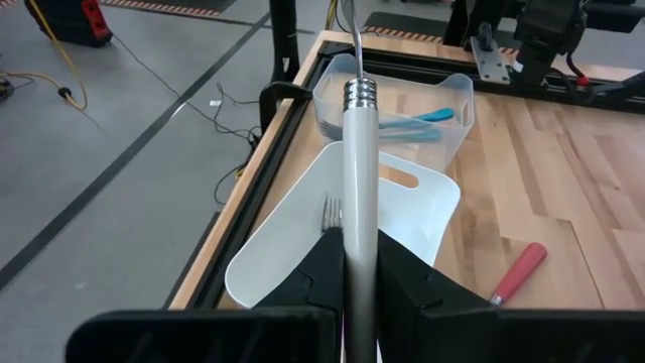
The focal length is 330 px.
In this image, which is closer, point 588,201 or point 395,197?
point 395,197

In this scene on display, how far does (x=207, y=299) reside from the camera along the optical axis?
28.8 centimetres

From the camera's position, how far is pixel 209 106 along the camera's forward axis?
1.957m

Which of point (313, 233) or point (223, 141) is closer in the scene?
point (313, 233)

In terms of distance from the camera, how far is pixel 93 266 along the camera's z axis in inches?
48.11

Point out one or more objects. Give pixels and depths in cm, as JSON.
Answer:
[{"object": "white fork", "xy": [360, 202], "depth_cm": 8.5}]

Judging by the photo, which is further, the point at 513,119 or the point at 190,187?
the point at 190,187

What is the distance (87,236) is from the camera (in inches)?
51.63

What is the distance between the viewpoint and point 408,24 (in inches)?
116.13

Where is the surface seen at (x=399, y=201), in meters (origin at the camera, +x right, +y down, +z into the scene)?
(0.079, 0.018, 0.348)

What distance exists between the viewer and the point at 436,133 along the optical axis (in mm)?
455

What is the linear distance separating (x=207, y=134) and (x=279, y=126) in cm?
145.7

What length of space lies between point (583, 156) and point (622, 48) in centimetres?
287.1

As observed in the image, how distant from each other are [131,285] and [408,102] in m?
1.167

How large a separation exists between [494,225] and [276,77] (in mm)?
1848

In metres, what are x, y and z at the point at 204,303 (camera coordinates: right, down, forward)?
(-0.107, 0.105, 0.287)

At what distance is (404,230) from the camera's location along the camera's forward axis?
356mm

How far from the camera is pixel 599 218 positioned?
15.23 inches
